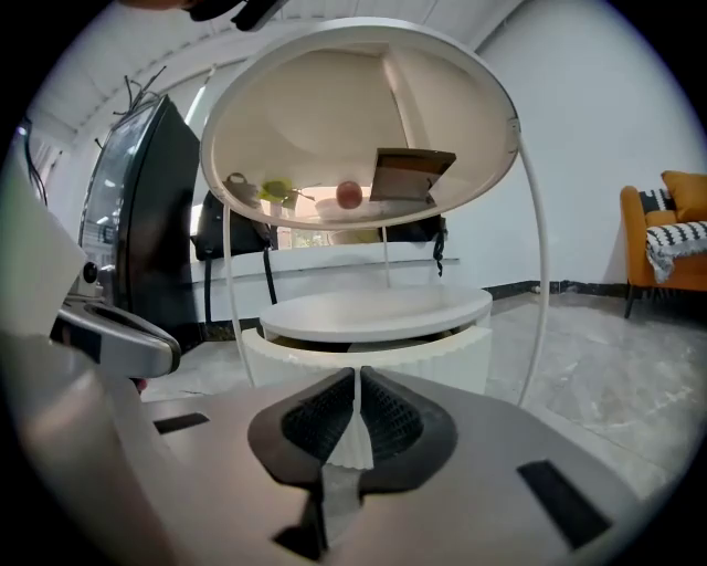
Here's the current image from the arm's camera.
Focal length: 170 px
Input: Find the depth of the brown box at (x=411, y=175). Roughly is fine. Spell it out.
Output: Three hundred eight millimetres
Input: How far back from the lens is pixel (x=388, y=247)? Roughly is fine. Spell it out.
Output: Eight hundred fifteen millimetres
Input: So which is further, pixel (x=425, y=243) or pixel (x=443, y=316)?
Output: Pixel (x=425, y=243)
